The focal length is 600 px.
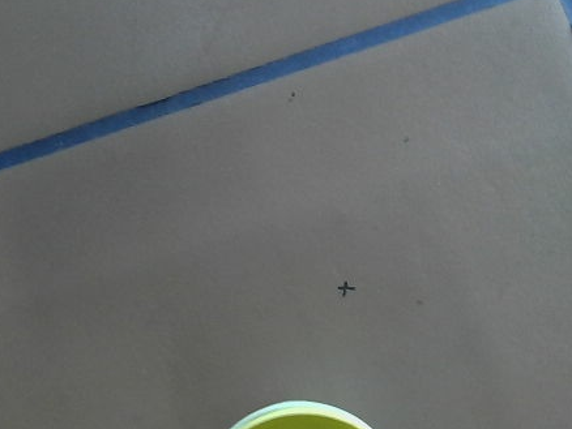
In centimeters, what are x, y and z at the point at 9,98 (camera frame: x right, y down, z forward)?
(-15.2, -6.4, 32.5)

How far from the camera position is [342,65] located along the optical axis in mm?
329

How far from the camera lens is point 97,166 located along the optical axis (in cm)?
31.9

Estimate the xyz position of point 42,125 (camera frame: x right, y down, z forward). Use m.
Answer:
(-0.133, -0.049, 0.323)

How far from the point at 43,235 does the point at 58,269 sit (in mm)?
20

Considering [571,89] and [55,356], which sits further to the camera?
[571,89]

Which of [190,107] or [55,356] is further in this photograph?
[190,107]

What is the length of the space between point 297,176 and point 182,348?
0.352ft

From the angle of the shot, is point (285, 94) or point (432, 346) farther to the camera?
point (285, 94)

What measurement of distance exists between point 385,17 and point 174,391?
0.747 feet

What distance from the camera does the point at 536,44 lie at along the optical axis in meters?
0.332

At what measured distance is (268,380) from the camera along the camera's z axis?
30.1 centimetres

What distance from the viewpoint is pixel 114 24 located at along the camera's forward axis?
0.333 meters

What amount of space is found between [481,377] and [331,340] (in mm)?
75

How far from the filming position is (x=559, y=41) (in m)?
0.333

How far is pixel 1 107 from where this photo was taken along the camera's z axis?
325 millimetres

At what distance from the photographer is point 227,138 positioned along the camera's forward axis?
32.2cm

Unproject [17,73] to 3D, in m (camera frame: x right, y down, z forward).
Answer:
(-0.149, -0.079, 0.328)

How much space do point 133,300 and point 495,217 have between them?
0.624ft

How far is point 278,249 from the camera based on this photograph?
1.024 feet

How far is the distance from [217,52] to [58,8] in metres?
0.095
